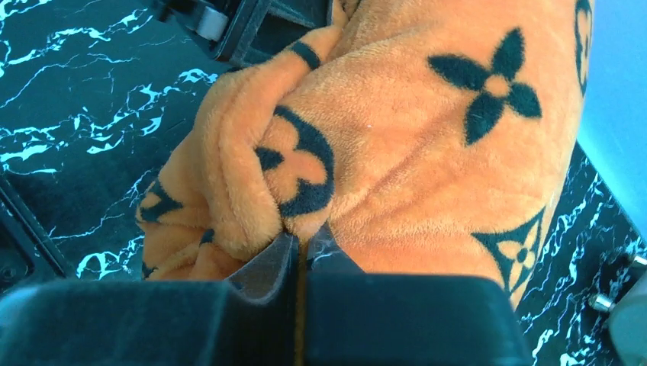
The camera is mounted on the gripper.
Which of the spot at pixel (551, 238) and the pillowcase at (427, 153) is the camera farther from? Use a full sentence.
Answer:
Of the pair the spot at pixel (551, 238) and the pillowcase at (427, 153), the one farther out is the spot at pixel (551, 238).
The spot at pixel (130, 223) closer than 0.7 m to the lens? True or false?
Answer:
True.
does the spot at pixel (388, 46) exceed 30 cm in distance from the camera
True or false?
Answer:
False.
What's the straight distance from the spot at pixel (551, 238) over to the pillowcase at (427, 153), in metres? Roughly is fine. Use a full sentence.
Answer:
The 3D distance between the spot at pixel (551, 238) and the pillowcase at (427, 153) comes to 0.50 m.
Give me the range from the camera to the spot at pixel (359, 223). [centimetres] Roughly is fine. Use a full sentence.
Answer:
Along the camera's viewing axis, the spot at pixel (359, 223) is 13 cm out.
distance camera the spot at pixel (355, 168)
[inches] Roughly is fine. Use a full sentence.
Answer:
The range from the camera to the spot at pixel (355, 168) is 5 in.
